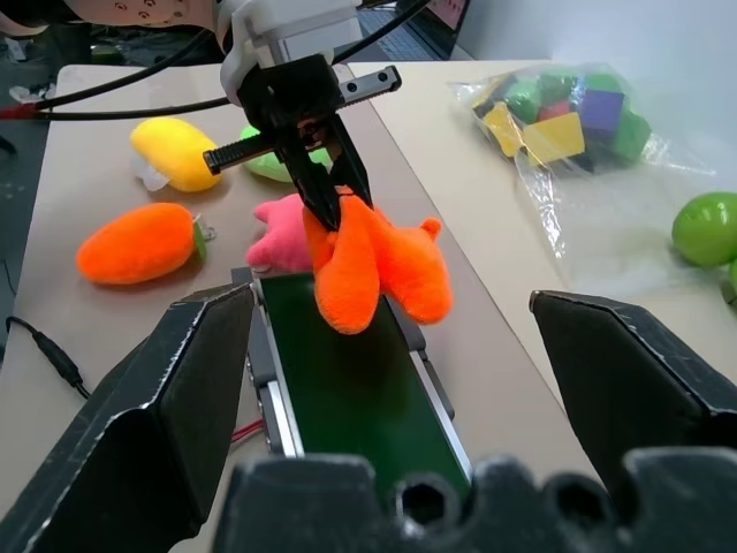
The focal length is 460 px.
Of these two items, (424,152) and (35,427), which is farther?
(424,152)

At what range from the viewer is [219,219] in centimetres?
43.6

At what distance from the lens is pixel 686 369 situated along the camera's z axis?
6.2cm

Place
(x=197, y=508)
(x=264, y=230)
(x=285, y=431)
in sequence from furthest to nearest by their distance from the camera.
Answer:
(x=264, y=230) > (x=285, y=431) > (x=197, y=508)

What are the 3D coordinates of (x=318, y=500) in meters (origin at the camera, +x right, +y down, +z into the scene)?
(-0.004, 0.022, 0.044)

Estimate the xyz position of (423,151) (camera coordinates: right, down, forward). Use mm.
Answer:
(76, -152, 569)

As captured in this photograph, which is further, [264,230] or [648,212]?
[648,212]

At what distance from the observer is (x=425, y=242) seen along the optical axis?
267 millimetres

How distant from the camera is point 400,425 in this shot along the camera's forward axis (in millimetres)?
258

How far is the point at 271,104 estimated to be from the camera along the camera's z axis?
25.2cm

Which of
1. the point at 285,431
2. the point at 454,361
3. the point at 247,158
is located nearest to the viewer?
the point at 285,431

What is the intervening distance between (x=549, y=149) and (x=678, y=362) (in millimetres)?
539

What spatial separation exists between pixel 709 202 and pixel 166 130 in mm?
545

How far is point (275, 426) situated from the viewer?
0.25 m

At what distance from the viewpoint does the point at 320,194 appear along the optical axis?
0.848 ft

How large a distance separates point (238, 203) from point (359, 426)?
0.922 feet

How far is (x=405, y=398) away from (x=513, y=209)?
31.6 cm

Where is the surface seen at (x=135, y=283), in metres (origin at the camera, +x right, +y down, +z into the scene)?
(-0.183, 0.008, 0.369)

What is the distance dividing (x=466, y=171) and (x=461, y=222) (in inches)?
3.90

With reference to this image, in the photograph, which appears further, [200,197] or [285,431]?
[200,197]

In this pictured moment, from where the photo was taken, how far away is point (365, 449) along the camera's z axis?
0.804 feet

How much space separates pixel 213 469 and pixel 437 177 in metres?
0.50

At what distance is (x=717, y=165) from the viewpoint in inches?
22.90
